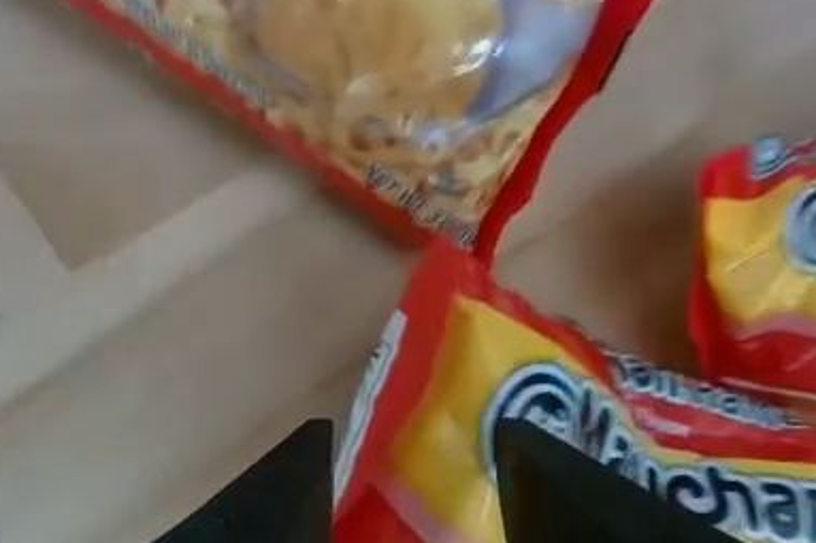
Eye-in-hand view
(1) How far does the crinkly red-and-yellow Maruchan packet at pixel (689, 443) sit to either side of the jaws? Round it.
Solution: Maybe 0.06 m to the right.
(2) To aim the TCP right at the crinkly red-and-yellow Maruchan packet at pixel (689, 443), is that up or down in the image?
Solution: Direction: down.
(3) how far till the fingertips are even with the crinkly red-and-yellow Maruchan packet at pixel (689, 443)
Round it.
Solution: 0.03 m more.
